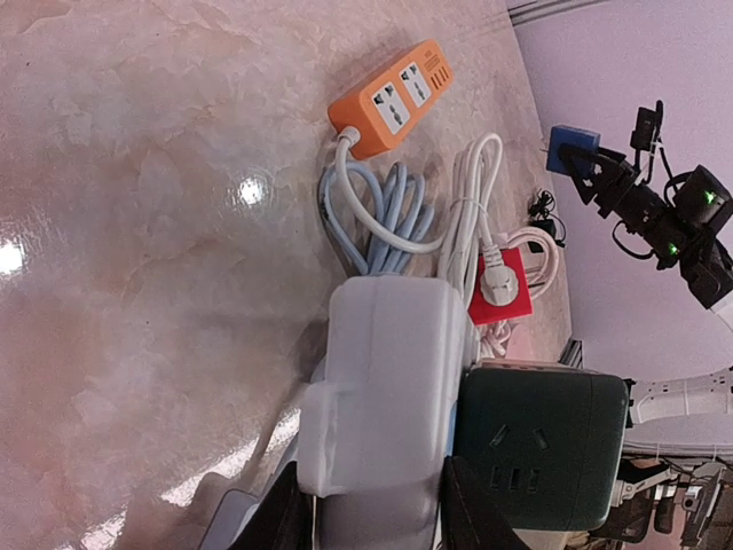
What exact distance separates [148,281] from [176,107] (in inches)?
3.75

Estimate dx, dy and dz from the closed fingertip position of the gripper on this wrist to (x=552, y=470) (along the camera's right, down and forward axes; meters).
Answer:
(0.059, 0.013, 0.018)

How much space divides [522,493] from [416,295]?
81 millimetres

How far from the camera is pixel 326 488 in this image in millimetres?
79

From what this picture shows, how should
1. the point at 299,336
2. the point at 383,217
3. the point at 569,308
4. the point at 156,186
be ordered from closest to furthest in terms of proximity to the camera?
the point at 156,186, the point at 299,336, the point at 383,217, the point at 569,308

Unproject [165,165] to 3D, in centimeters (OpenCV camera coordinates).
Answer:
(-10.5, -5.7, 18.7)

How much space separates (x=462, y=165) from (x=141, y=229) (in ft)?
0.83

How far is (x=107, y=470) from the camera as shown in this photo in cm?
15.3

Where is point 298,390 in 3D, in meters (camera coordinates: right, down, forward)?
(-0.044, 0.073, 0.248)

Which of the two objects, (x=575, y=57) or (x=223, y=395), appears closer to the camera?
(x=223, y=395)

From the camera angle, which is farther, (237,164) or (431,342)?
(237,164)

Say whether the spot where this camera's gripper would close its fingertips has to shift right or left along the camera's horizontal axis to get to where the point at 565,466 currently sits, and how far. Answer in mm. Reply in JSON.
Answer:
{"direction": "right", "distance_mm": 63}

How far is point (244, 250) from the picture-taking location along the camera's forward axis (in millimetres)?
224

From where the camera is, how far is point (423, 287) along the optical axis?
0.304ft

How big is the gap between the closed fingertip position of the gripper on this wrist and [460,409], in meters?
0.04

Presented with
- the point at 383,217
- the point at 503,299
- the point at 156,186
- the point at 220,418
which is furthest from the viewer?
the point at 503,299

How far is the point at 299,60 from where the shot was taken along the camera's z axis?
0.843 ft

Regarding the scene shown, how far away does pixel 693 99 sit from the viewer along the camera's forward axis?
1.782ft

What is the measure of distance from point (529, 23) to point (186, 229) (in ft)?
2.82

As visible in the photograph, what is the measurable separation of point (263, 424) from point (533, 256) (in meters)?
0.37

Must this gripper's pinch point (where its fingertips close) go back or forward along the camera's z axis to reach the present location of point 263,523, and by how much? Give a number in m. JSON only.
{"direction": "back", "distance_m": 0.029}

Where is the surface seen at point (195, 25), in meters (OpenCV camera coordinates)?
(-0.103, -0.149, 0.195)

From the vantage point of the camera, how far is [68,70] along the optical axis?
143 mm

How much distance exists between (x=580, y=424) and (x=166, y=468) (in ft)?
0.63

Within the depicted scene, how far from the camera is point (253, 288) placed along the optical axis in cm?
22.7

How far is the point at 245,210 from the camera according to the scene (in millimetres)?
225

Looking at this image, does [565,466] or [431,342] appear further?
[565,466]
